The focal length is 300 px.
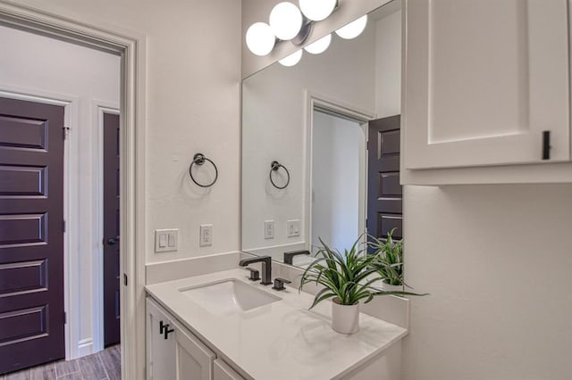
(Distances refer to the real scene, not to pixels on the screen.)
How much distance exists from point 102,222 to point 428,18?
2.52 meters

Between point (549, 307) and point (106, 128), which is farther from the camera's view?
point (106, 128)

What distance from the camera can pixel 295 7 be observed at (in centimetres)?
142

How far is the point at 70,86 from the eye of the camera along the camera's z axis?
2.24 meters

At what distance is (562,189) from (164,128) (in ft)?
5.02

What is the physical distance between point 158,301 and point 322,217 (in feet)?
2.70

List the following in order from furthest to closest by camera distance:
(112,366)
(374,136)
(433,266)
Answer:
1. (112,366)
2. (374,136)
3. (433,266)

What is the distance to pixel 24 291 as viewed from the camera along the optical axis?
2109 mm

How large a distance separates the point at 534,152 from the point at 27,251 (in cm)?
280

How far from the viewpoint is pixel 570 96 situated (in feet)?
1.82

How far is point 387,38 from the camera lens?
113cm

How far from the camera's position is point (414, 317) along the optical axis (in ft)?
3.31

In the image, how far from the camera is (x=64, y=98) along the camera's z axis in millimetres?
2207

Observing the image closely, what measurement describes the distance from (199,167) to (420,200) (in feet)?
3.67

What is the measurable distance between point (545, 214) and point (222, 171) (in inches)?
55.6

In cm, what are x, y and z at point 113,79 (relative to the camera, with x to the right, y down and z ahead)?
(-139, -89, 243)

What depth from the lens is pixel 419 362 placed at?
3.26 ft

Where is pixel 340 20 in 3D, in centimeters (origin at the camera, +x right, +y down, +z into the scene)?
(23, -72, 128)

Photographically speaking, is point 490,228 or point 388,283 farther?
point 388,283

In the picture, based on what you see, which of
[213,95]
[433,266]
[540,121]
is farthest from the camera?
[213,95]

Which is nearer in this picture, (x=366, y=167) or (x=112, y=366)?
(x=366, y=167)

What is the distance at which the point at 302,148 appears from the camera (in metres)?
1.57

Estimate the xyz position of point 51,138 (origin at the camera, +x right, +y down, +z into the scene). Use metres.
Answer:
(-1.69, -0.37, 2.17)
